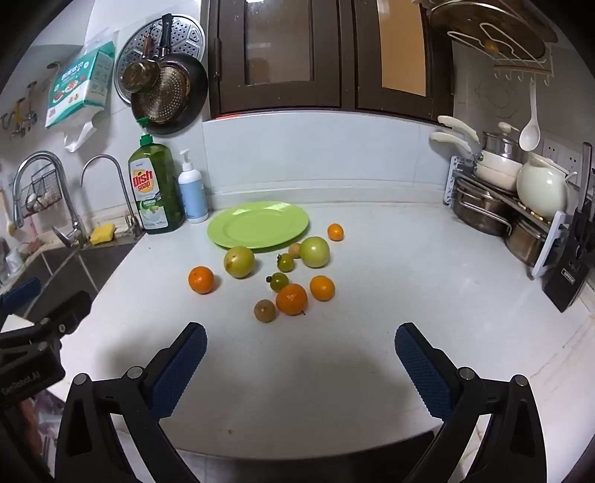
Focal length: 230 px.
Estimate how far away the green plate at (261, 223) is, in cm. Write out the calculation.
Physical size ≈ 21.9 cm
Edge pixels: (207, 229), (308, 220)
Apparent size = √((308 − 207)² + (229 − 220)²) = 101 px
Depth = focal length × physical size ÷ apparent size = 230 × 21.9 ÷ 101 = 49.9 cm
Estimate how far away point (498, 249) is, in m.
0.418
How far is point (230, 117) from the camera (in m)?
0.484
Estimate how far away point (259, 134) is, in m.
0.510
